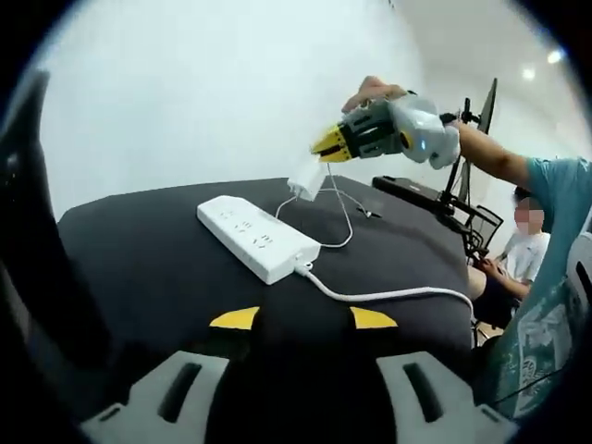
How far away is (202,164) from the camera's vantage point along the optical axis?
49.8 centimetres

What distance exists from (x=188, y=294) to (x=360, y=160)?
1196 millimetres

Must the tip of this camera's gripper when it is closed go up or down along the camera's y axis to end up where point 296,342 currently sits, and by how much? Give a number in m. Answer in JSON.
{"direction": "down", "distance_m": 0.060}

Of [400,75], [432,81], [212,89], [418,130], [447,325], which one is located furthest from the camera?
[432,81]

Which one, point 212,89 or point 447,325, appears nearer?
point 447,325

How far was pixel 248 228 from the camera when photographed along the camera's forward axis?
268mm

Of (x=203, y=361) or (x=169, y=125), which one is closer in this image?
(x=203, y=361)

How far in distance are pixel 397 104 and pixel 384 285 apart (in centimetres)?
24.5

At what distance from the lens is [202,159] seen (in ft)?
1.612

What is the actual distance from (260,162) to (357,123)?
480mm

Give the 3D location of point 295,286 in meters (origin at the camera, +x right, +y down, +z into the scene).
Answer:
(-0.006, 0.077, 0.230)

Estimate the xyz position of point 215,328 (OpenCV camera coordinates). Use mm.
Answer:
(-41, 51, 78)

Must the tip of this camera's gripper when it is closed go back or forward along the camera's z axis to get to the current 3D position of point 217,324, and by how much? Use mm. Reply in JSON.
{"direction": "back", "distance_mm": 41}

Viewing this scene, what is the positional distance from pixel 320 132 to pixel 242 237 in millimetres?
701

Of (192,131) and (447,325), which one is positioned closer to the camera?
(447,325)

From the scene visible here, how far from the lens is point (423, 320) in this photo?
0.196 meters

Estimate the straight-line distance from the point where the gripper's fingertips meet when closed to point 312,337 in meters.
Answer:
0.074

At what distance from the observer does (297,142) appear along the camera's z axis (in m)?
0.730

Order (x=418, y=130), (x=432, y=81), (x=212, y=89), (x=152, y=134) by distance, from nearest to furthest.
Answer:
(x=418, y=130), (x=152, y=134), (x=212, y=89), (x=432, y=81)

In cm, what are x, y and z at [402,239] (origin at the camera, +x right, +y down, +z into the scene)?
(24.6, 3.8, 42.3)

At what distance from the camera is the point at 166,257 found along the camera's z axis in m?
0.217

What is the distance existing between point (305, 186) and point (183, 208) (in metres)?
0.270

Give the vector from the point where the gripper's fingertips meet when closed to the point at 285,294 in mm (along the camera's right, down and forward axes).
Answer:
(-14, 32, 91)

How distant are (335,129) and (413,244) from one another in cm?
32.6

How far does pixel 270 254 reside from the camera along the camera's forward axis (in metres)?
0.230

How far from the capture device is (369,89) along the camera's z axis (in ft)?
0.686

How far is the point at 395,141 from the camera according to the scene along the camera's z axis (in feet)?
0.778
